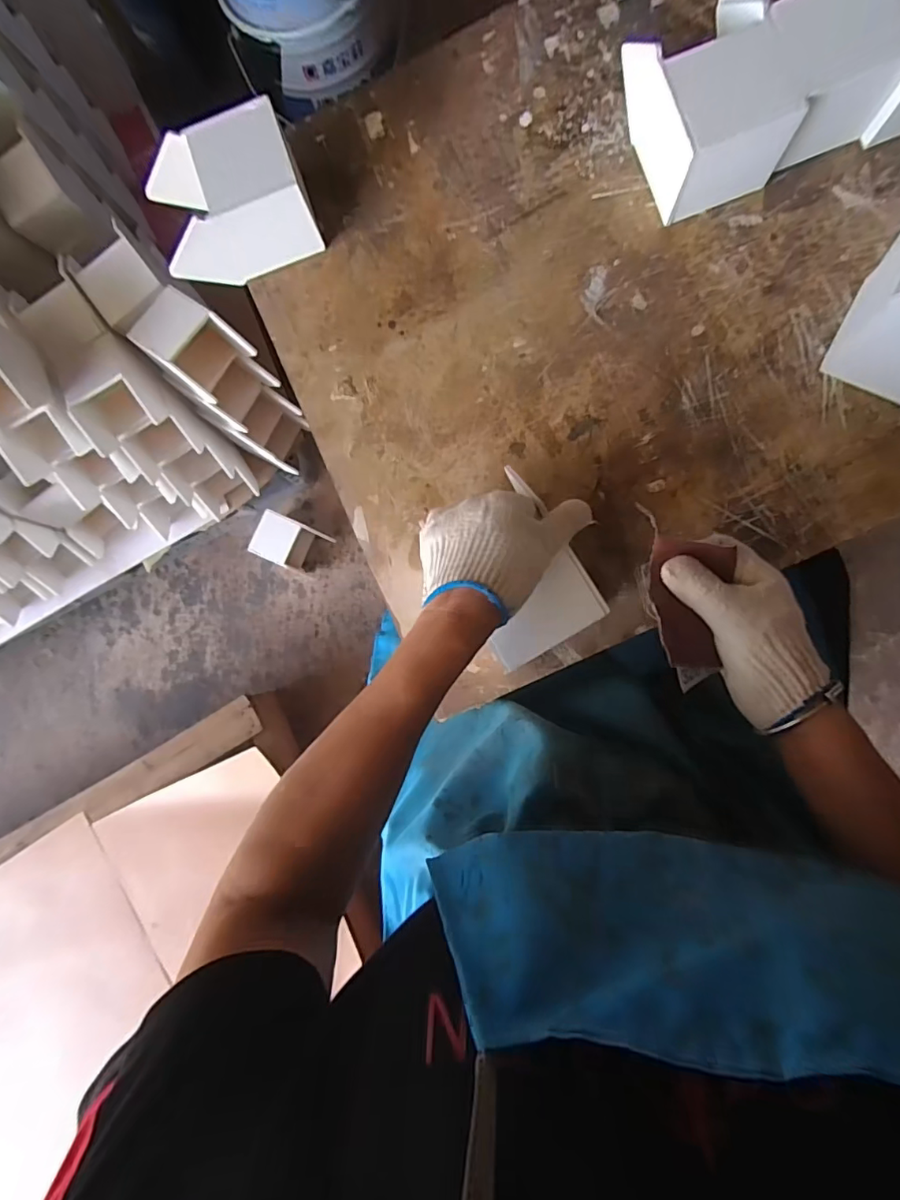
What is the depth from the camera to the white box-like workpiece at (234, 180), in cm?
50.4
